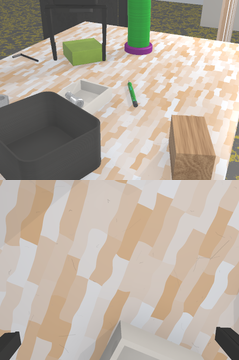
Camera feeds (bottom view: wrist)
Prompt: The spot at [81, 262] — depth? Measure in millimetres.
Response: 162

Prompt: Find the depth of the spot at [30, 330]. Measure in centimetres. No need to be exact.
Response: 18

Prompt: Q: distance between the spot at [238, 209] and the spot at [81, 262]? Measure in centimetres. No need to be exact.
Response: 14

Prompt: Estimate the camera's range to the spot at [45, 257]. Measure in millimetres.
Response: 160

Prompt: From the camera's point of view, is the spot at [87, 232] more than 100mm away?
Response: yes

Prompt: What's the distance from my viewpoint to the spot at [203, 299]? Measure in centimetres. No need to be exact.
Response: 17

